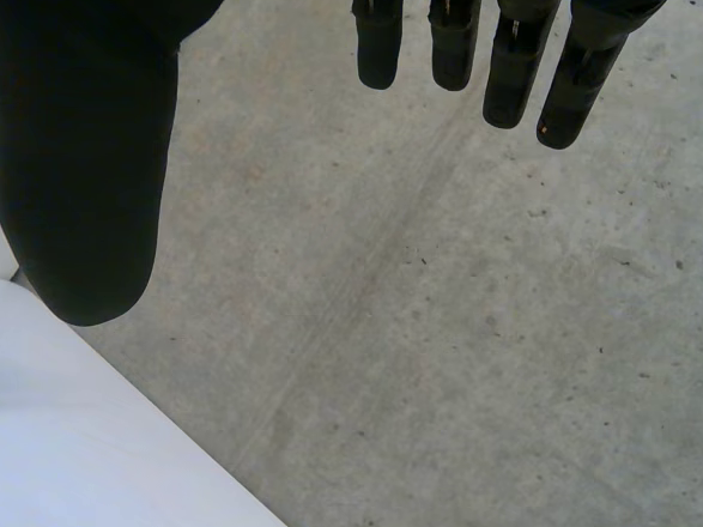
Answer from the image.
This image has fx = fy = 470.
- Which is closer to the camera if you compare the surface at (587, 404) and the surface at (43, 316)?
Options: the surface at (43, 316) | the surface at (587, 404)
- the surface at (587, 404)
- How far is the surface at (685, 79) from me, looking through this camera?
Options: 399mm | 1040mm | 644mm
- 644mm
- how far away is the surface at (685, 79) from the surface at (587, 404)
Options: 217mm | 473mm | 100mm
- 473mm
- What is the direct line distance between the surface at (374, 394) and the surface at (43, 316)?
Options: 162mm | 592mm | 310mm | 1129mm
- 592mm
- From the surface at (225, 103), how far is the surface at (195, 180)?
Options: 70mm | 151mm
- 151mm
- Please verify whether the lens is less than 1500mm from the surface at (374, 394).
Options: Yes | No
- Yes
